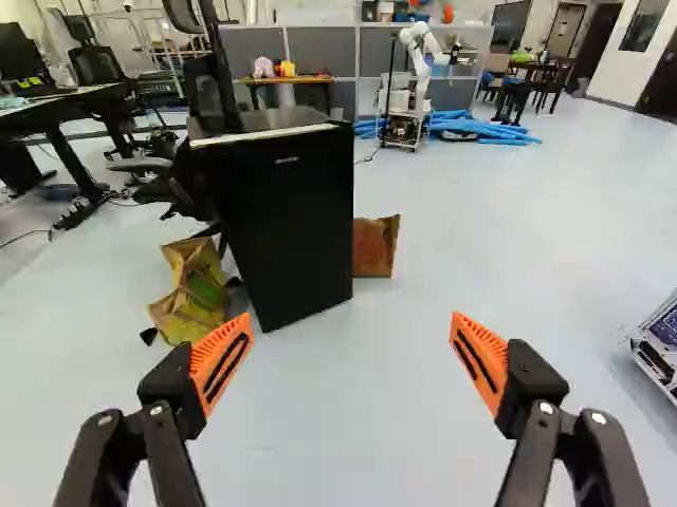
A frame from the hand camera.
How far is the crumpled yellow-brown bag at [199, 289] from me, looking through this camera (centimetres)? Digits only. 109.3
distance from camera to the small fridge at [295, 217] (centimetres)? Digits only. 85.2
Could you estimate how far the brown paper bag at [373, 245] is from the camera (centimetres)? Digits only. 131.0
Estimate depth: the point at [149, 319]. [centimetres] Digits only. 119.7
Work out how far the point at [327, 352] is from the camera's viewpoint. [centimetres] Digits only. 106.8
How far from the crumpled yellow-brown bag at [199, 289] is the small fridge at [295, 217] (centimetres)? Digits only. 59.6
